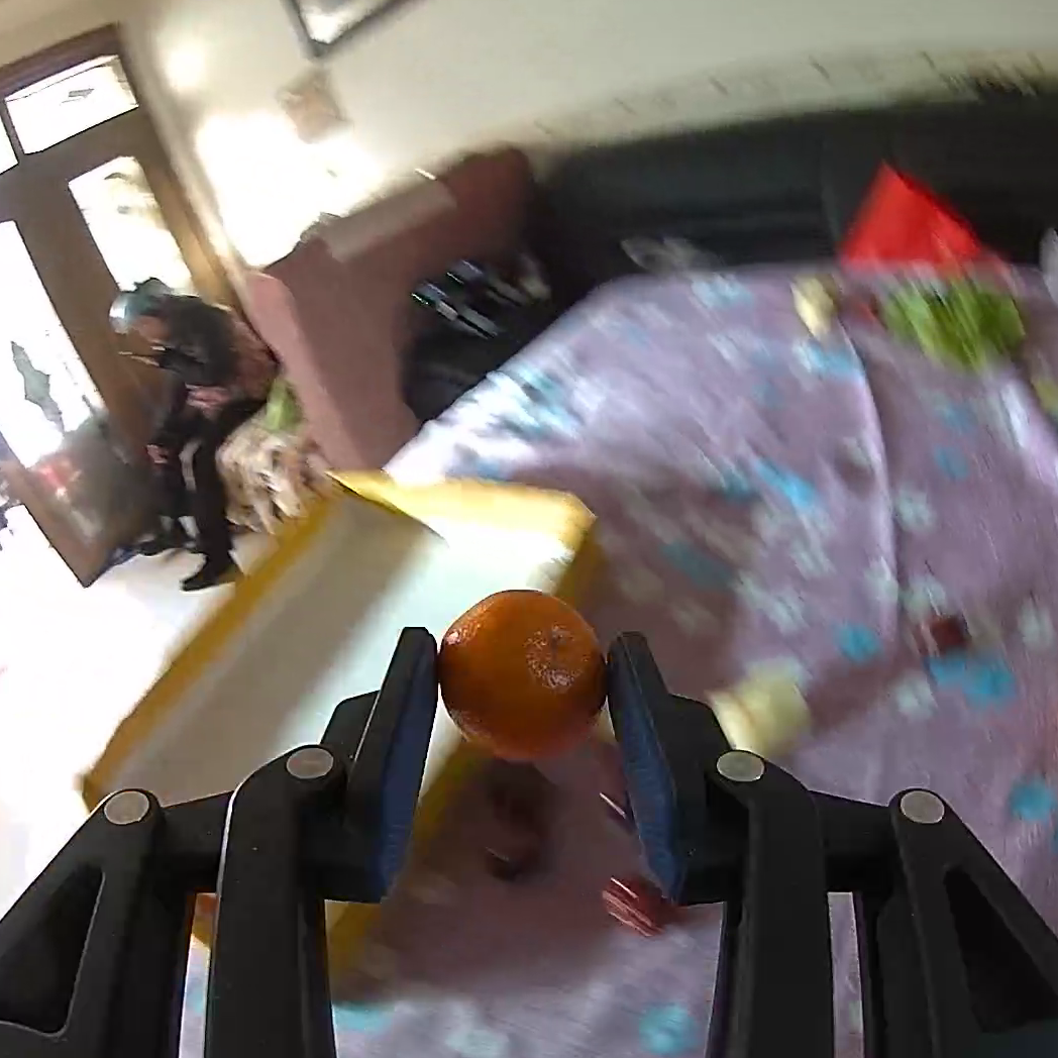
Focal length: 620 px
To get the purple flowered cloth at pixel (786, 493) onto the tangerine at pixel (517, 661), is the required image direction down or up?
down
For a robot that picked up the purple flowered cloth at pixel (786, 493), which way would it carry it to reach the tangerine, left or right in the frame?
left
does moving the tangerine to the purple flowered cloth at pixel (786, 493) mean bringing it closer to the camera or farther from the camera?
farther
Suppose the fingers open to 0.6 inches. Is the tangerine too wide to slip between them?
Yes.
